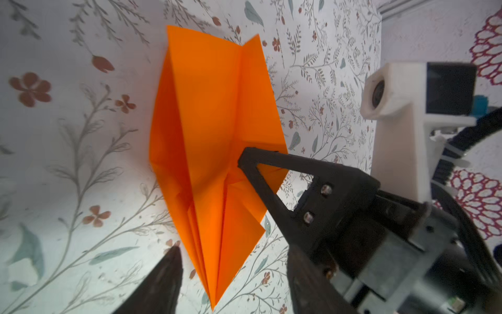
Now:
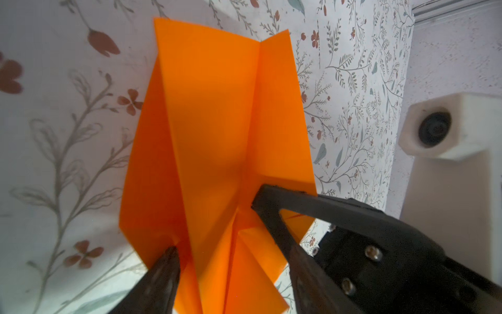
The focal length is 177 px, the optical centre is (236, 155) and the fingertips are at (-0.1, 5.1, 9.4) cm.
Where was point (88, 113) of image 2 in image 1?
[95, 113]
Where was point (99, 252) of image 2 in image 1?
[107, 215]
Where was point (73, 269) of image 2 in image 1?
[89, 226]
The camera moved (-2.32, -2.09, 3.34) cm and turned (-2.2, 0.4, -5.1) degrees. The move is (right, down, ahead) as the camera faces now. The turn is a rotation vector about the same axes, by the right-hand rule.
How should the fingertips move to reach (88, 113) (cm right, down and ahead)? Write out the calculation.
Same point in image 1: (95, 113)
Lens distortion: small
Corrected for the turn = (95, 113) rotated by (2.2, -0.4, 5.1) degrees = (96, 93)
Shift in y = 93 − 113 = -20 px
Pixels from centre = 93 − 155 = -62 px
Depth = (focal length × move down − pixels from centre × move ahead) / shift = (177 × (-2.09) − (-62) × 3.34) / (-20) = (-369.93 − (-207.08)) / (-20) = -162.85 / (-20) = 8.1 cm
Right of the camera = (x − centre x) × depth / focal length = (88 − 236) × 8.1 / 177 = -6.8 cm
Down from the camera = (y − centre y) × depth / focal length = (113 − 155) × 8.1 / 177 = -1.9 cm
From the fingertips = (right, down, depth) − fingertips = (-6.8, -1.9, 8.1) − (-0.1, 5.1, 9.4) = (-6.7, -7.0, -1.3) cm
Would the fingertips close on that exact spot? no
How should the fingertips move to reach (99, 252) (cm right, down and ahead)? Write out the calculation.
Same point in image 1: (107, 215)
Lens distortion: small
Corrected for the turn = (107, 215) rotated by (2.2, -0.4, 5.1) degrees = (102, 196)
Shift in y = 196 − 252 = -56 px
Pixels from centre = 196 − 155 = 41 px
Depth = (focal length × move down − pixels from centre × move ahead) / shift = (177 × (-2.09) − 41 × 3.34) / (-56) = (-369.93 − 136.94) / (-56) = -506.87 / (-56) = 9.1 cm
Right of the camera ≈ -7.1 cm
Down from the camera ≈ 4.7 cm
From the fingertips = (right, down, depth) − fingertips = (-7.1, 4.7, 9.1) − (-0.1, 5.1, 9.4) = (-7.0, -0.4, -0.3) cm
Would the fingertips close on that exact spot? no
